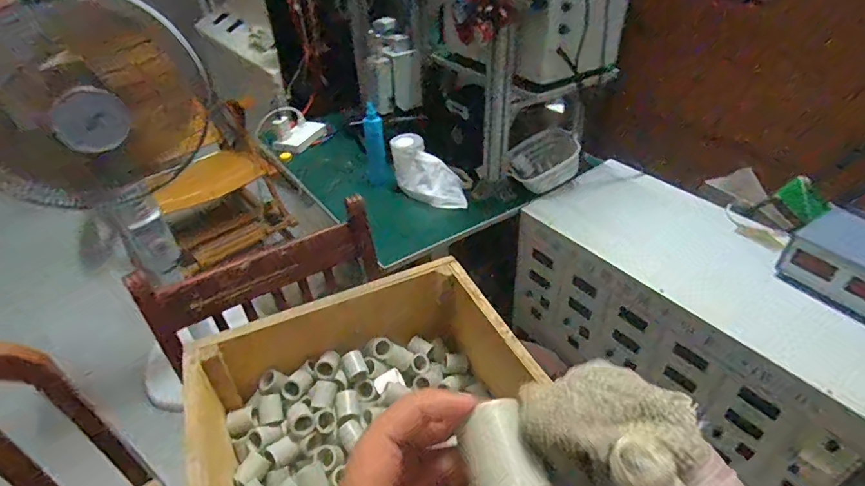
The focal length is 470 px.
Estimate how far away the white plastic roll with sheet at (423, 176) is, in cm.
111.9
